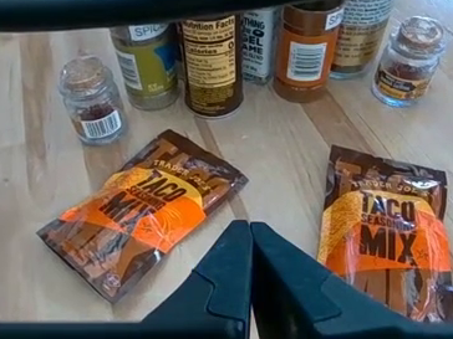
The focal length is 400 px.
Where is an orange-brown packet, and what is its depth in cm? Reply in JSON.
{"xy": [385, 250], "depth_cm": 23.0}
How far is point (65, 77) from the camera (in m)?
0.278
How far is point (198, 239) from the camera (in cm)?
26.1
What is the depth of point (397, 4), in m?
0.416
